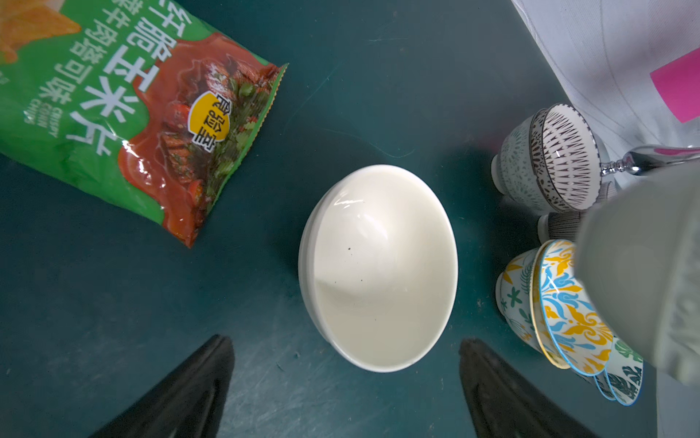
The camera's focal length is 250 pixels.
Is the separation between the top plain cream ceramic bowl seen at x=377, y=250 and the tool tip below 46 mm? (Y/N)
N.
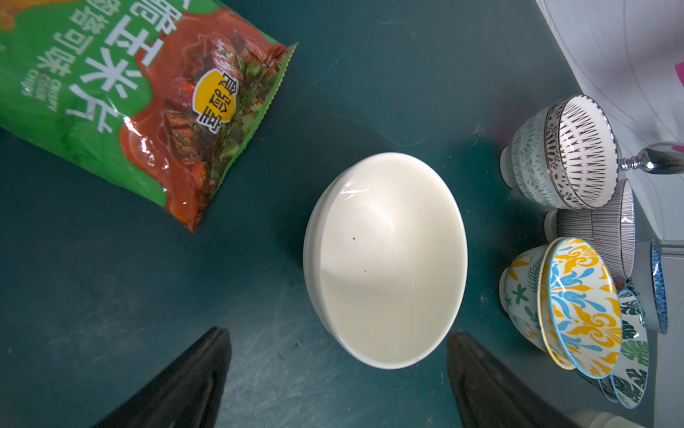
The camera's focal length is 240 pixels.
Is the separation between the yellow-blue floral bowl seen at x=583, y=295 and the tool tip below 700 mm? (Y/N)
Y.
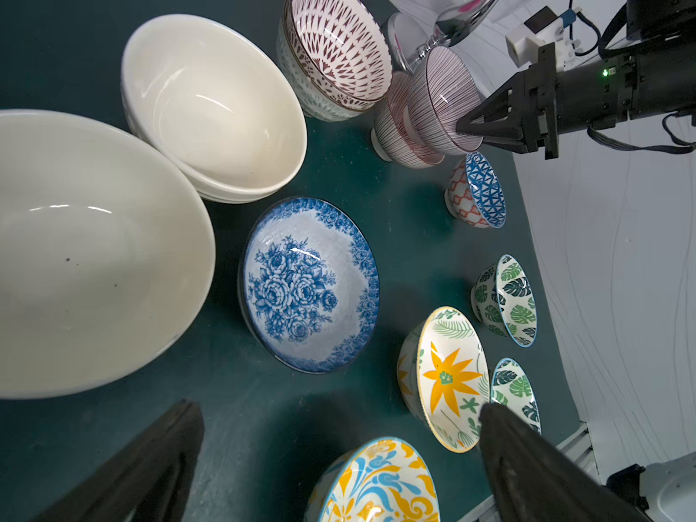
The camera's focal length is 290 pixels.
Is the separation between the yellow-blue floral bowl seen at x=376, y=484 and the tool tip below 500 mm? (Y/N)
Y.
